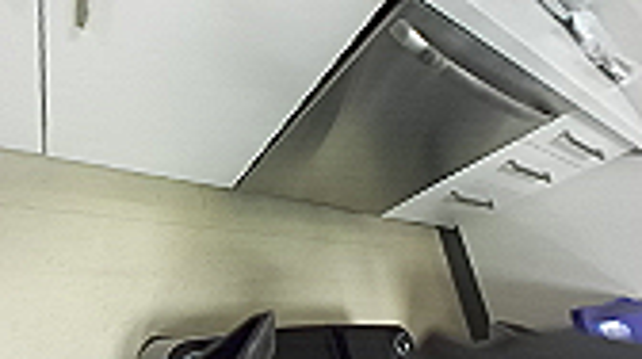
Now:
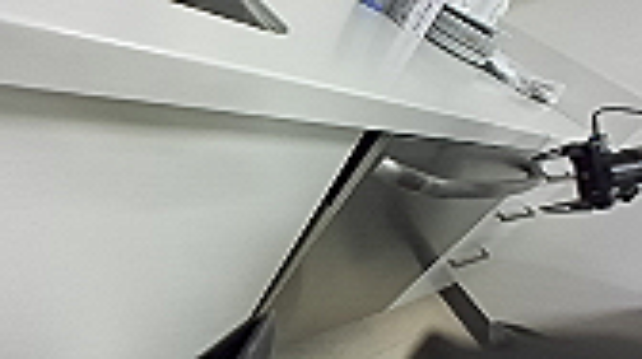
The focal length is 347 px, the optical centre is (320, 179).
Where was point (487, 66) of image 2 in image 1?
[568, 22]
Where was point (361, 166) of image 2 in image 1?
[383, 22]
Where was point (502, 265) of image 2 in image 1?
[502, 220]
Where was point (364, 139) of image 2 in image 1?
[392, 0]
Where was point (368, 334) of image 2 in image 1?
[361, 228]
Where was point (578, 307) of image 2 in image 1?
[553, 276]
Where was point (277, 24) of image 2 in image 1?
out of view
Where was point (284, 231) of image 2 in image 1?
[314, 62]
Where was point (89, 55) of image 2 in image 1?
out of view
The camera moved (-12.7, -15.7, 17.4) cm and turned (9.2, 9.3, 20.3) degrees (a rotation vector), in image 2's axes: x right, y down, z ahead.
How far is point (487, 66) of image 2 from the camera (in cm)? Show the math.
Same point in image 1: (568, 22)
Lens distortion: small
Without the rotation = (568, 22) rotated by (-9.2, -9.3, -20.3) degrees = (430, 39)
Parallax in x = 430 - 487 = -57 px
Pixels from centre = 430 - 320 = 110 px
Depth = (focal length * move right - pixels from centre * move ahead) / parallax = (347 * (-12.7) - 110 * 17.4) / (-57) = (-4406.9 - 1914) / (-57) = -6320.9 / (-57) = 110.9 cm
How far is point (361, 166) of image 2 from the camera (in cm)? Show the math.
Same point in image 1: (383, 22)
Lens distortion: small
Without the rotation = (383, 22) rotated by (-9.2, -9.3, -20.3) degrees = (280, 83)
Parallax in y = 83 - 166 = -83 px
Pixels from centre = 83 - 179 = -96 px
Depth = (focal length * move down - pixels from centre * move ahead) / parallax = (347 * (-15.7) - (-96) * 17.4) / (-83) = (-5447.9 - (-1670.4)) / (-83) = -3777.5 / (-83) = 45.5 cm
